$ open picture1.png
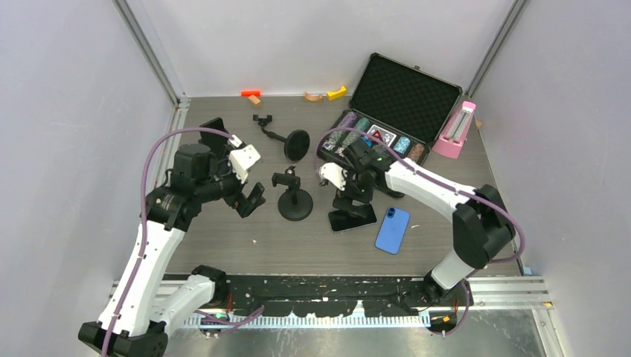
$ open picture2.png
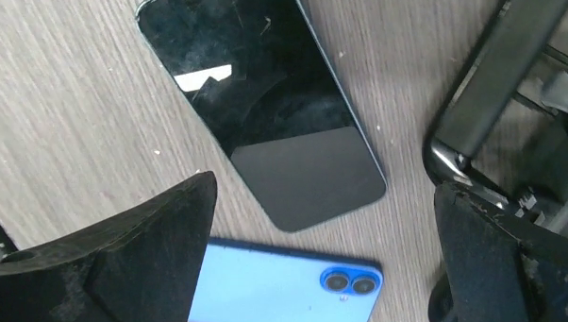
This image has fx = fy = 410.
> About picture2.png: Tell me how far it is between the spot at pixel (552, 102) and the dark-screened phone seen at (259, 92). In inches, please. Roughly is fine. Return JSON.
{"value_in": 5}
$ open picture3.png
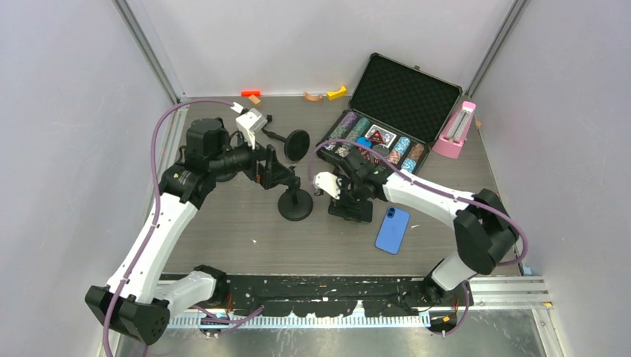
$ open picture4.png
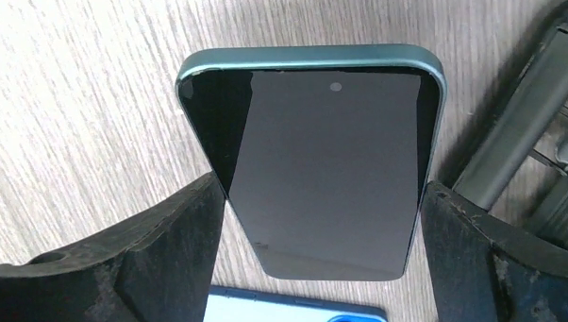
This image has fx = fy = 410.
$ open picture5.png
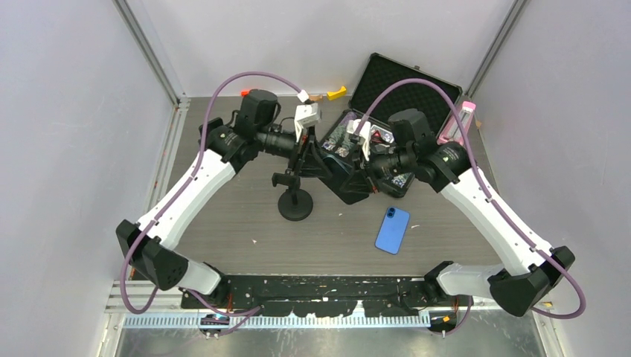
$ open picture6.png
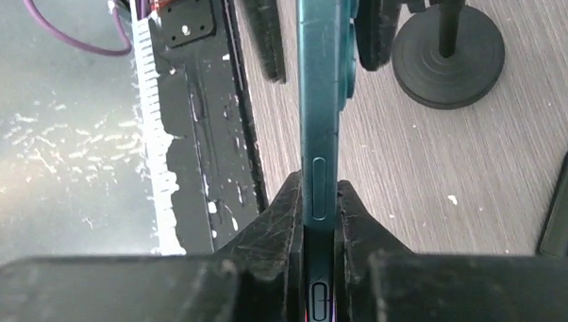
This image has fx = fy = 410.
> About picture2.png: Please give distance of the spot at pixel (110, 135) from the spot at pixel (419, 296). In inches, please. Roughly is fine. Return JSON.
{"value_in": 9}
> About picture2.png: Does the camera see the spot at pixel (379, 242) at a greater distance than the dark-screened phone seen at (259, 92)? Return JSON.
{"value": true}
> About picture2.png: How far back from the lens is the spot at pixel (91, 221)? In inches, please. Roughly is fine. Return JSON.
{"value_in": 10}
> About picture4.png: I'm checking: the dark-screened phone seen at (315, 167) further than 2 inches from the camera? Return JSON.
{"value": true}
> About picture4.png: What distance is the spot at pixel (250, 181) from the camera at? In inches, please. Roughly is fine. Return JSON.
{"value_in": 5}
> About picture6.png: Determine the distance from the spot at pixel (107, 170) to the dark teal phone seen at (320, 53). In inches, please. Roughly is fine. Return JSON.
{"value_in": 20}
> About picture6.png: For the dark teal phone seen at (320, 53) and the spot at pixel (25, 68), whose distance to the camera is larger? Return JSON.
{"value": "spot at pixel (25, 68)"}
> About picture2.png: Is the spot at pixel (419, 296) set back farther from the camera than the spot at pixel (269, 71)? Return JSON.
{"value": true}
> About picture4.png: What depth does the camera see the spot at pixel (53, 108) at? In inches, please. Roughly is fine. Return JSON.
{"value_in": 8}
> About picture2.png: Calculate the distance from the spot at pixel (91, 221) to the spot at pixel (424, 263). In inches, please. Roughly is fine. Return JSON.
{"value_in": 8}
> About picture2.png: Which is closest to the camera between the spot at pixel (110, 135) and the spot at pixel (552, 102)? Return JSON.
{"value": "spot at pixel (552, 102)"}
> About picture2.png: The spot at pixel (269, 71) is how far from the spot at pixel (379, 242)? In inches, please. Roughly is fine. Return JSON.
{"value_in": 5}
